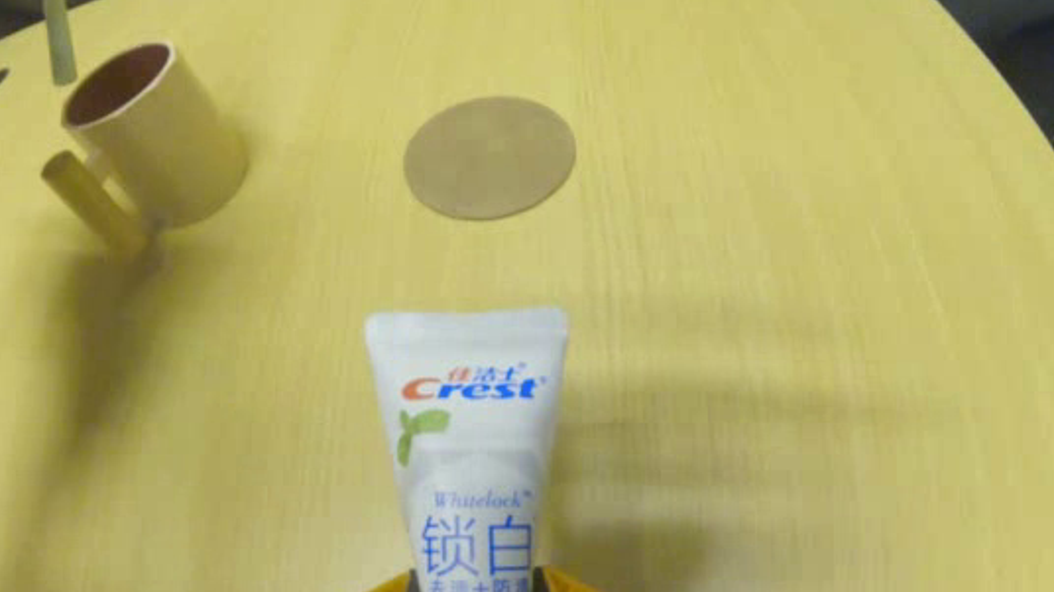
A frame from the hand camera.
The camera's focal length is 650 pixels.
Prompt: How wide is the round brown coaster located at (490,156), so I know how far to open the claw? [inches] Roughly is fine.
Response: About 4 in.

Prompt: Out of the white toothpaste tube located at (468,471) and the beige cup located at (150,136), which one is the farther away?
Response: The beige cup.

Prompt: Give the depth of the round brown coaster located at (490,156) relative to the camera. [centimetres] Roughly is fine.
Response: About 34 cm.

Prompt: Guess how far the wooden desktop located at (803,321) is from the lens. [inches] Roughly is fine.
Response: About 10 in.

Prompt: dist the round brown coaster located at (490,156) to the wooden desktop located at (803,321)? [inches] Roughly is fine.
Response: About 7 in.

